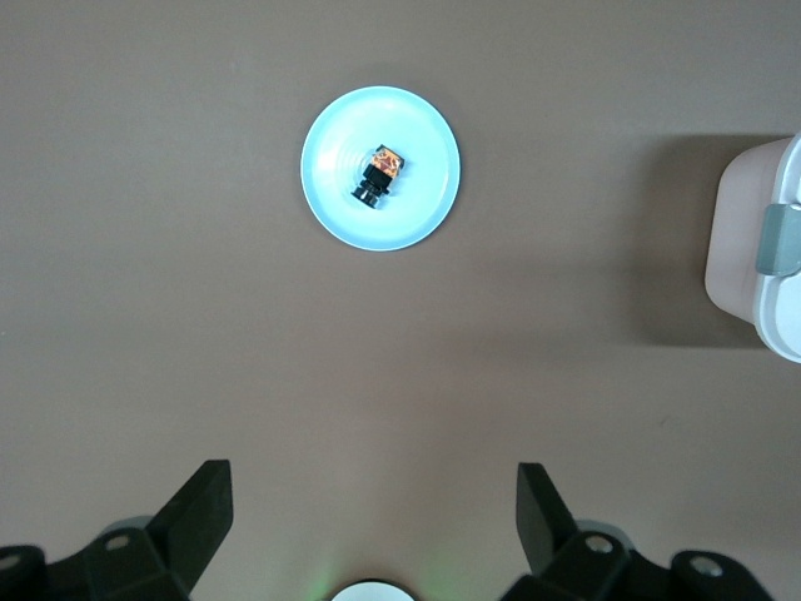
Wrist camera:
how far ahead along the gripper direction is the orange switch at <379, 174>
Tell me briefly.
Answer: The orange switch at <379, 174> is 40.9cm ahead.
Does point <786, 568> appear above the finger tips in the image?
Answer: No.
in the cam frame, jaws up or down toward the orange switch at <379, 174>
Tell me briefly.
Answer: Move up in the image.
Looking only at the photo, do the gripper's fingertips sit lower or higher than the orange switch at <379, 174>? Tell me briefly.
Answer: The gripper's fingertips are lower in the photo.
